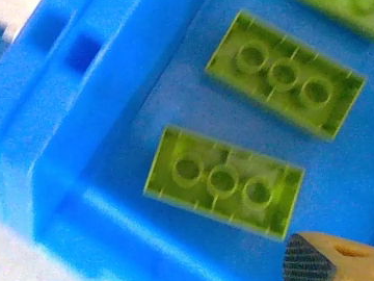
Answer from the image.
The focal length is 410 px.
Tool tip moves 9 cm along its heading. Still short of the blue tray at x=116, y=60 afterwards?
No.
